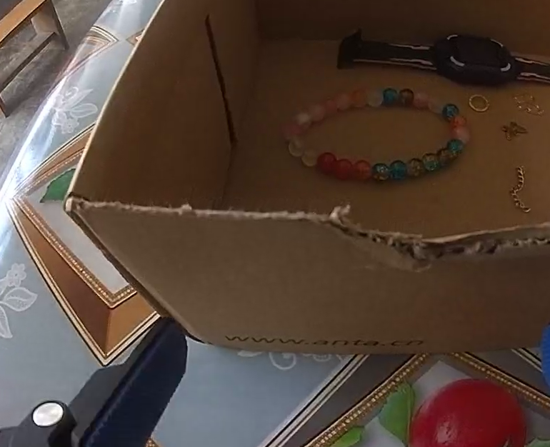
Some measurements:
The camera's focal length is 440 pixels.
Is the spot at 234,12 farther from the camera than the spot at 210,253, or is it the other way around?
the spot at 234,12
What depth would a depth sensor at the camera report for the spot at 293,248? I need it in m.
0.092 m
distance camera the spot at 425,258
I need it in m.
0.087 m
is the spot at 273,343 closer than 0.2 m to the camera
yes
Say the depth of the spot at 487,176. I need it in m.
0.215 m
